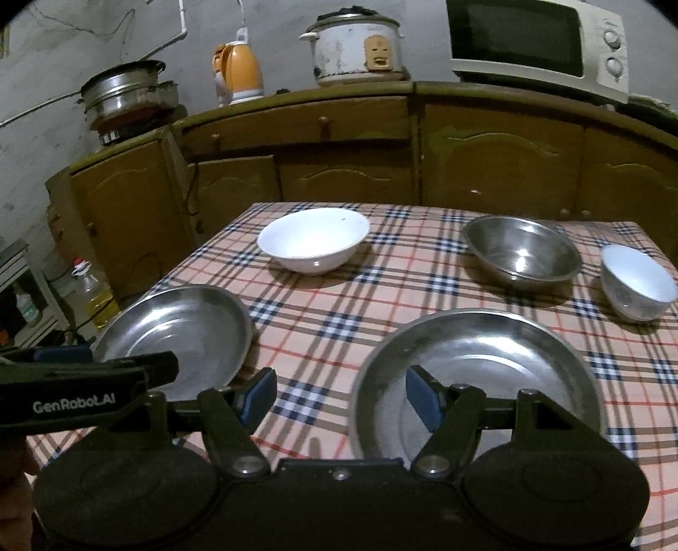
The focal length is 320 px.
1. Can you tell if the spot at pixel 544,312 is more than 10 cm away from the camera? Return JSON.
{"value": true}
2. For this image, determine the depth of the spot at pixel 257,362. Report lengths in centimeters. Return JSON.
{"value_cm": 30.8}
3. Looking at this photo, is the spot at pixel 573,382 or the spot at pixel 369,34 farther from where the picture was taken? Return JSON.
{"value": "spot at pixel 369,34"}
